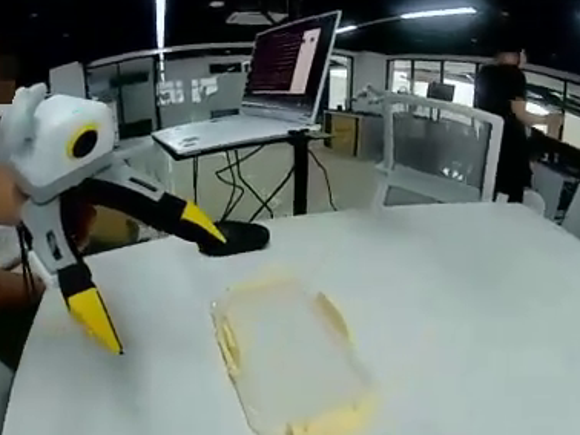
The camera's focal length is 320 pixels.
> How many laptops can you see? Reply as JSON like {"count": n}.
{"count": 1}
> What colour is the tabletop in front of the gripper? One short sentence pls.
The tabletop is white.
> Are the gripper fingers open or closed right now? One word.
Open
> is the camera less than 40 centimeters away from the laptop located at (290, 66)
No
